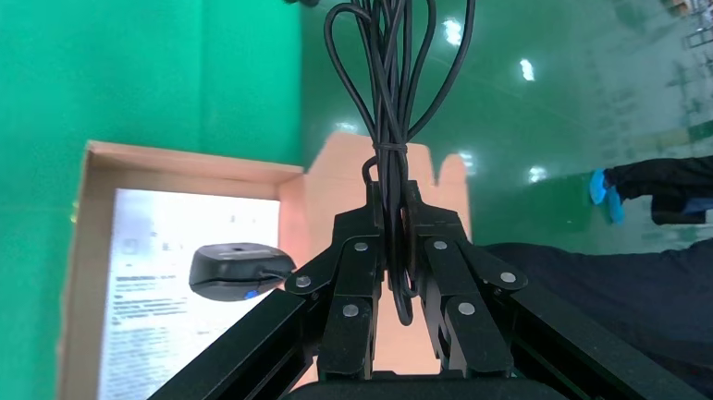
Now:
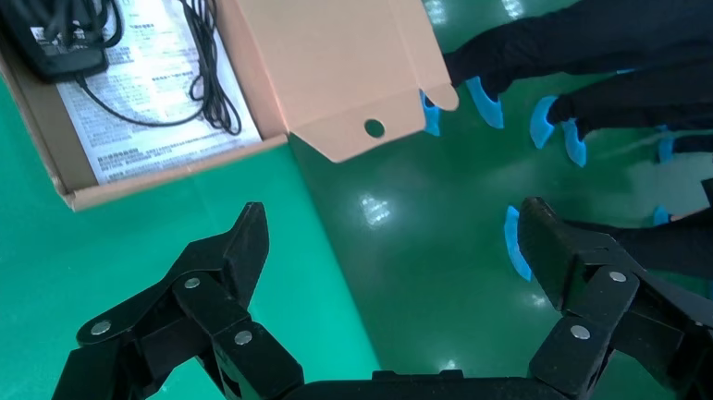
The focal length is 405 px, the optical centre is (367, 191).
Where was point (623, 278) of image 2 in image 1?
on the gripper
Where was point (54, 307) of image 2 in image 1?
out of view
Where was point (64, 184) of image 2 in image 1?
out of view
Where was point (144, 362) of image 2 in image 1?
on the gripper
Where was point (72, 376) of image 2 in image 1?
on the gripper
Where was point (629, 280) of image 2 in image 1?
on the gripper
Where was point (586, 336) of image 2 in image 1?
on the gripper
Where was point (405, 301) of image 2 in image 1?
out of view
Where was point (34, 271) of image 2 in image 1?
out of view
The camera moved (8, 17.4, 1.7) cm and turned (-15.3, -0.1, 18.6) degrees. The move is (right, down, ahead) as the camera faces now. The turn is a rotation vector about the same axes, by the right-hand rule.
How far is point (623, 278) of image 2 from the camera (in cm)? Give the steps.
In image 1: it moves with the camera, so can't triangulate
Depth: about 9.8 cm
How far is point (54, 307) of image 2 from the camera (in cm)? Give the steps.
In image 1: out of view, so can't triangulate
Depth: about 30.2 cm
